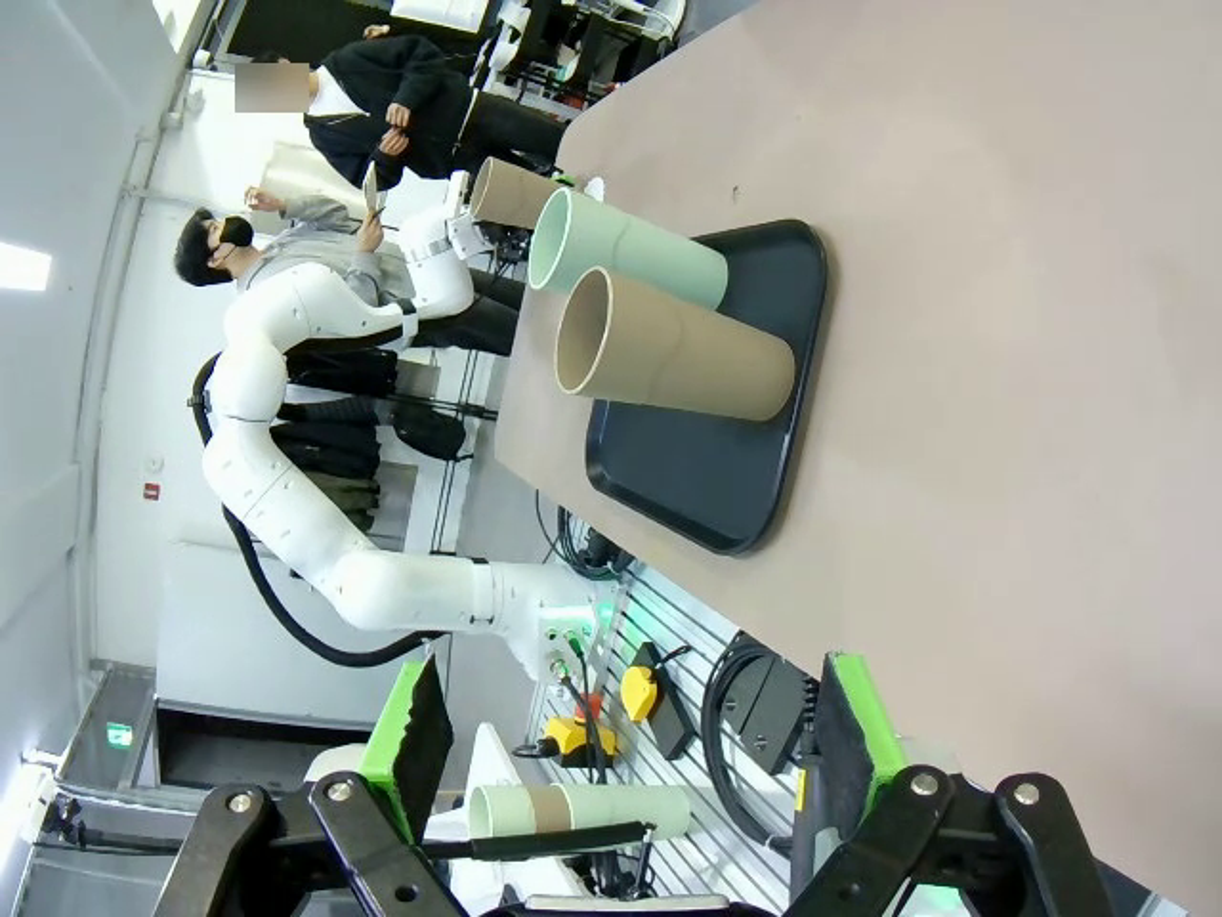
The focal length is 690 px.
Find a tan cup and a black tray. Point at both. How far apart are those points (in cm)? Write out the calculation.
Tan cup: pixel (638, 344), depth ≈ 42.3 cm
Black tray: pixel (701, 472), depth ≈ 58.6 cm
Difference across the image ≈ 9.7 cm
Depth difference = 58.6 − 42.3 = 16.3 cm
Total distance = √(difference across the image² + depth difference²) = √(9.7² + 16.3²) = 19.0 cm
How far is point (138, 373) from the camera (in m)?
3.454
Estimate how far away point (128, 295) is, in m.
3.328
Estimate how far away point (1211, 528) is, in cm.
21.9
